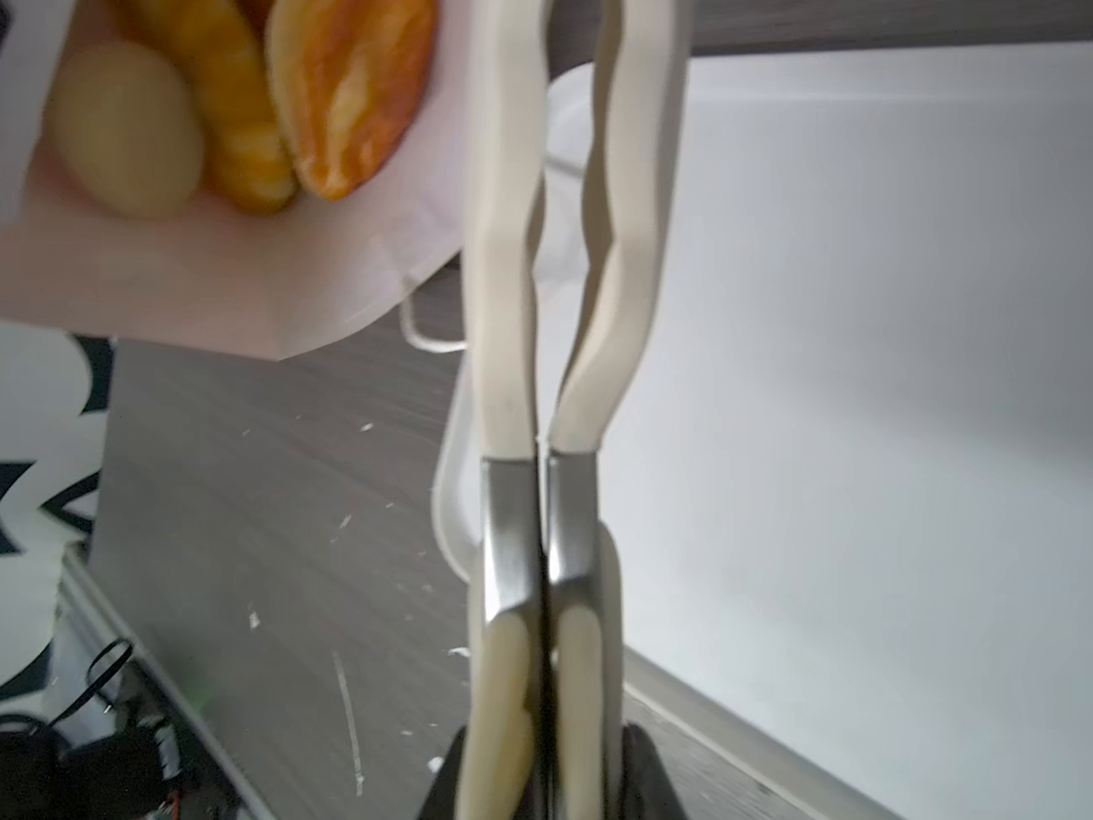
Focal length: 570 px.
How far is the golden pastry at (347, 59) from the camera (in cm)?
27.8
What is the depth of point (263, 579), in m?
0.399
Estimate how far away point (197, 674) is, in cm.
45.3
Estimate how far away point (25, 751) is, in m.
0.387
